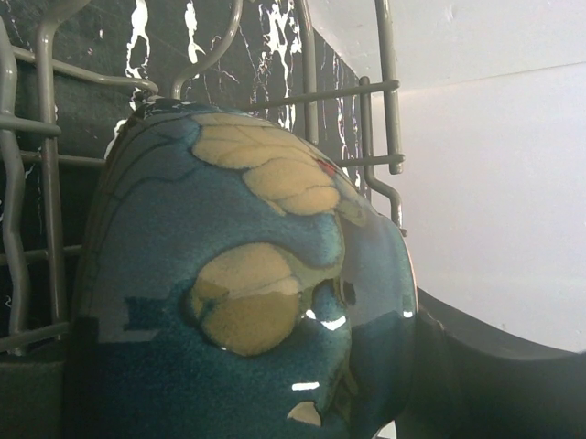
pixel (540, 44) or pixel (214, 241) nearer to camera -> pixel (214, 241)
What's the camera's distance to pixel (130, 228), in cm? Digits only. -> 7.0
Report the depth value at pixel (189, 248). [cm] Digits only. -> 6.8
